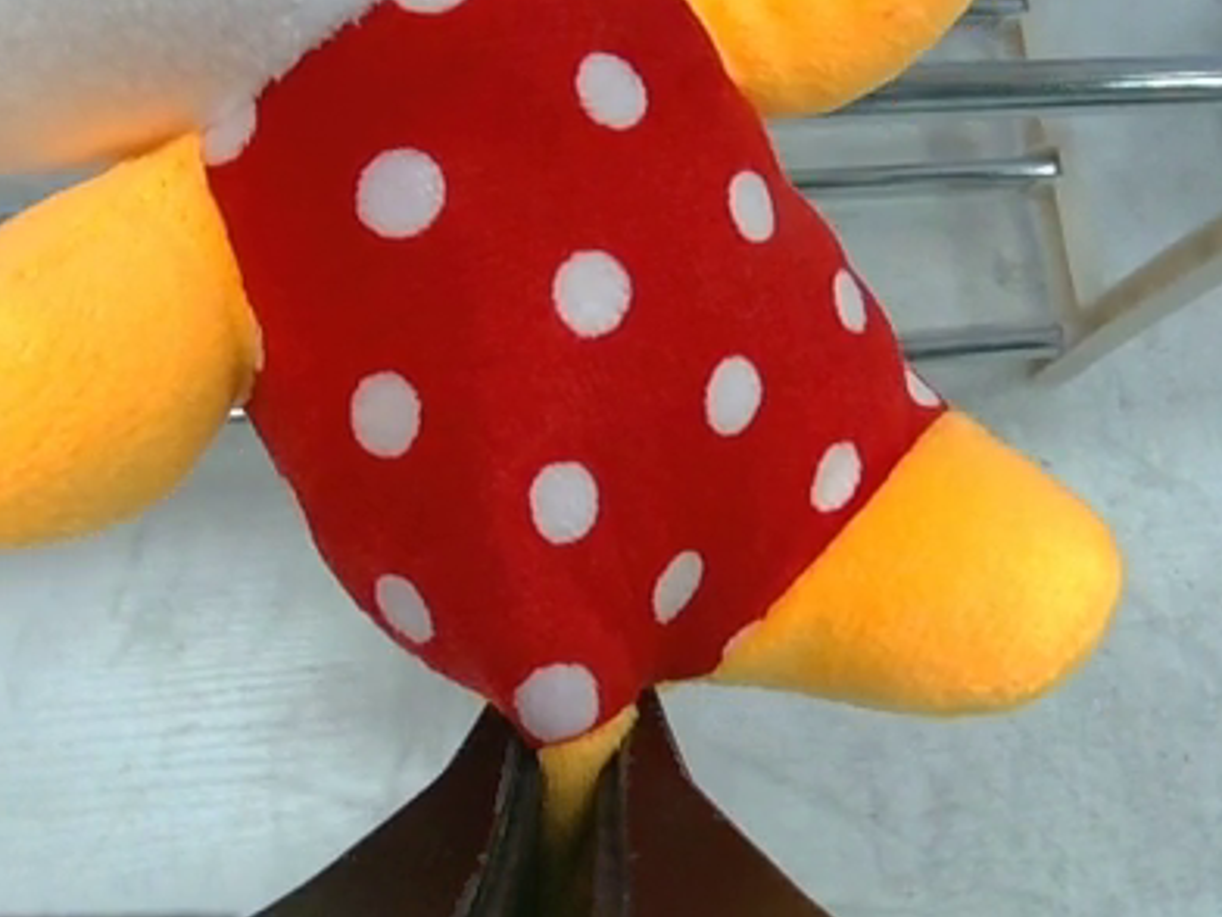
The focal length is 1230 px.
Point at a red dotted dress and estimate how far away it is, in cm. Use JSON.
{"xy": [584, 391], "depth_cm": 11.1}
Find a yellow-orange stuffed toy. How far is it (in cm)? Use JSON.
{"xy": [444, 204], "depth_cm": 10.7}
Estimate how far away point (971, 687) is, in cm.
12.9
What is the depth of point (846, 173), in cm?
40.8
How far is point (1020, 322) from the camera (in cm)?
41.8
